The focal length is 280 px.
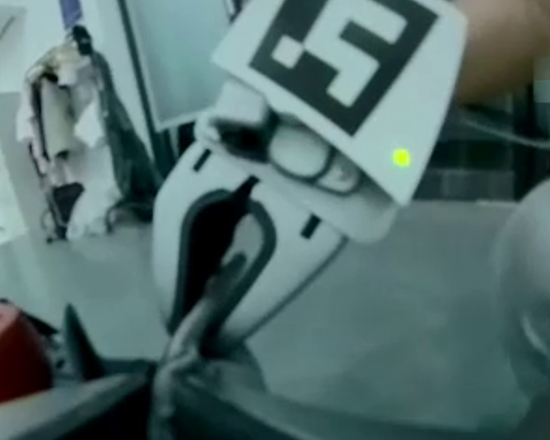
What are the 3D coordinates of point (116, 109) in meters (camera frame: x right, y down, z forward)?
(-0.942, -0.741, 1.526)

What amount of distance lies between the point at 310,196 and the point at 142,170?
1780mm

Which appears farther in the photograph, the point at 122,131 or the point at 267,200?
the point at 122,131

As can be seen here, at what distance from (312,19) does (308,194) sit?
7.4 centimetres

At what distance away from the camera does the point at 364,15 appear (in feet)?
0.319

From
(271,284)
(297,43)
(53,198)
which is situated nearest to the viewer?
(297,43)

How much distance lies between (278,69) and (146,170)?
180.1 cm

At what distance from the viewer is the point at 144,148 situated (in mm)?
1689

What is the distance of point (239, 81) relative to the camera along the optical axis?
0.118m

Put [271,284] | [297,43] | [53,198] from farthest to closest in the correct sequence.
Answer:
[53,198], [271,284], [297,43]

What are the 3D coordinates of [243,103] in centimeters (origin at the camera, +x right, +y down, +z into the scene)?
(-1.1, -4.9, 11.8)

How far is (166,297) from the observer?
0.150 metres

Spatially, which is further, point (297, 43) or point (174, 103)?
point (174, 103)

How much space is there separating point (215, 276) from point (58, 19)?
2778 mm

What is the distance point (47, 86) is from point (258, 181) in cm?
233.0

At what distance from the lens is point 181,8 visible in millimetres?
1712

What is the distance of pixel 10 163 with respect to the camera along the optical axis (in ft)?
5.893

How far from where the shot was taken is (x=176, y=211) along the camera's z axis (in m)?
0.153

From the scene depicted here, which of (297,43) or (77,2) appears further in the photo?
(77,2)

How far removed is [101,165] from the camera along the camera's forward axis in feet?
5.361

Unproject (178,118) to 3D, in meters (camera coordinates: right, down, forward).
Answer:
(-0.673, -0.776, 1.964)

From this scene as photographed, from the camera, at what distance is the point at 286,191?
142 millimetres
